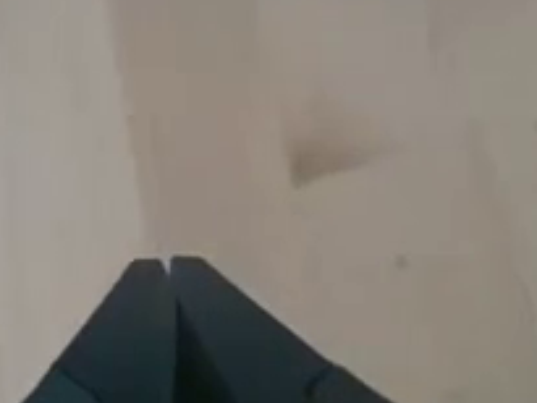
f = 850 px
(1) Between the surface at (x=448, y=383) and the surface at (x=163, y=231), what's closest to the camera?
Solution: The surface at (x=448, y=383).
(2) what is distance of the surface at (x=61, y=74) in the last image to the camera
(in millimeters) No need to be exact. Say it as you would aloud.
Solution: Two hundred seventy-nine millimetres.
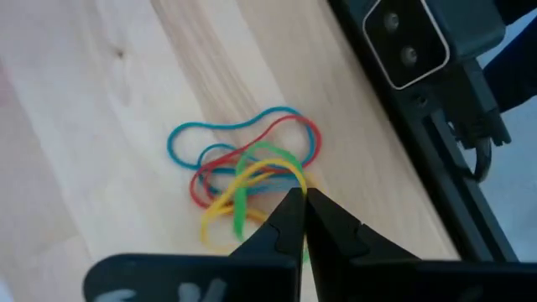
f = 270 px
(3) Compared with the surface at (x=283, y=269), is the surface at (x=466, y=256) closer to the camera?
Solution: No.
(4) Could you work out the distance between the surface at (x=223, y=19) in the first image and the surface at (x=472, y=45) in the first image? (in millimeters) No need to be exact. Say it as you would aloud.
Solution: Seventy-three millimetres.
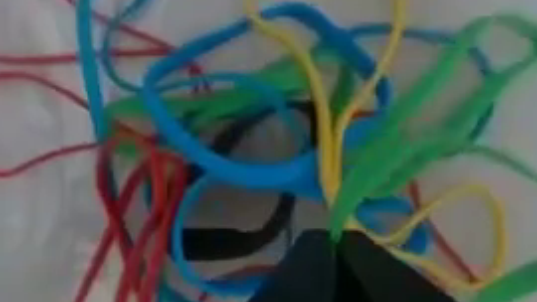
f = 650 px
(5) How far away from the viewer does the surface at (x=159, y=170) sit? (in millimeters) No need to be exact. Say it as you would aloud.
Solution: One hundred sixty-four millimetres.
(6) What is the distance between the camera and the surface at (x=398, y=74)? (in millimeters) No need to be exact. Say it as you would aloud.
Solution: One hundred ninety millimetres.
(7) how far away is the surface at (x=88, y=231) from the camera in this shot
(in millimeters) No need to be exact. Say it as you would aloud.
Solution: One hundred eighty millimetres.
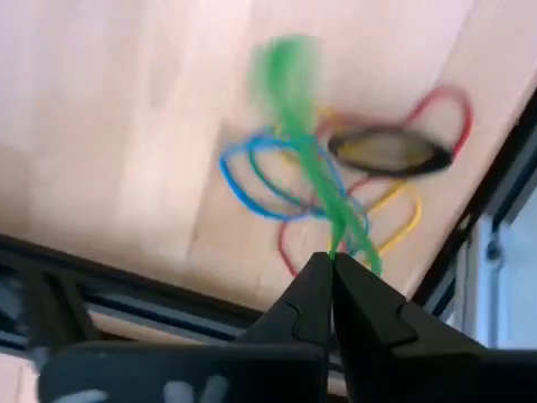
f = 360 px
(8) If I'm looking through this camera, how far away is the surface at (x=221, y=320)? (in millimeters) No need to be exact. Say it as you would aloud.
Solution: Two hundred sixteen millimetres.
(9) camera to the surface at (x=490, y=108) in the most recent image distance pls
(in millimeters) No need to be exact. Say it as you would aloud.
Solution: One hundred seventy-three millimetres.
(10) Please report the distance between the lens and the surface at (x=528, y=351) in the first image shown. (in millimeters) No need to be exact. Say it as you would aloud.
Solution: Two hundred three millimetres.
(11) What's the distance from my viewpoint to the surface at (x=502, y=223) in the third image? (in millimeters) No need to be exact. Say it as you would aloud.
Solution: One hundred ninety-five millimetres.
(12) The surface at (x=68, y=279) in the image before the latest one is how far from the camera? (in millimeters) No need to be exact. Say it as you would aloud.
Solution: One hundred eighty millimetres.
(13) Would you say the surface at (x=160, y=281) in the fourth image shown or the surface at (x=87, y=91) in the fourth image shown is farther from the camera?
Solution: The surface at (x=160, y=281) in the fourth image shown.
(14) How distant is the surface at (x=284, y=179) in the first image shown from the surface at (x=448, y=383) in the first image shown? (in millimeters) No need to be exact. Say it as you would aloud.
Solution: Sixty-seven millimetres.
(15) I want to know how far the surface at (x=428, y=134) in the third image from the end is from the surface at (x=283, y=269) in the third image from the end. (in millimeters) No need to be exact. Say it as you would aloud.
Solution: One hundred forty-nine millimetres.
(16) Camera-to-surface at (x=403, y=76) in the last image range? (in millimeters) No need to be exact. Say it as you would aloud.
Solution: One hundred seventy millimetres.
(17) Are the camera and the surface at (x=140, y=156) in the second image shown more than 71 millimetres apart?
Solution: Yes.
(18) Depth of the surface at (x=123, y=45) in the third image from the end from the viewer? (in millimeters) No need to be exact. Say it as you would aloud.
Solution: One hundred sixty millimetres.
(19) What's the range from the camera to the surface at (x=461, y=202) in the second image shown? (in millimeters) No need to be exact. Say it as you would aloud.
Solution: One hundred fifty-one millimetres.
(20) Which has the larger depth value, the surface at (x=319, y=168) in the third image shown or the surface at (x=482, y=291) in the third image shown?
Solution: The surface at (x=482, y=291) in the third image shown.
